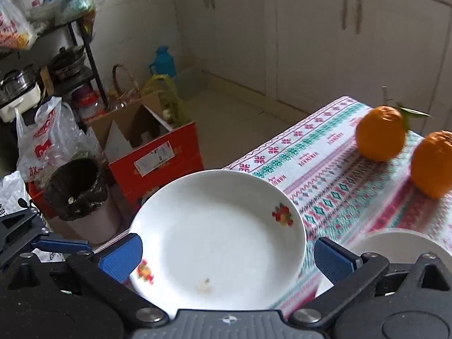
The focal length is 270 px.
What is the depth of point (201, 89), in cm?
173.6
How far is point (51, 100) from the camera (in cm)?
89.0
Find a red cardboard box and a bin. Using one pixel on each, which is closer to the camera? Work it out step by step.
Red cardboard box: pixel (155, 159), depth: about 82.3 cm
Bin: pixel (76, 184), depth: about 92.7 cm
Comparison: 82.3 < 92.7
Closer: red cardboard box
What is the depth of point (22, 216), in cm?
19.7
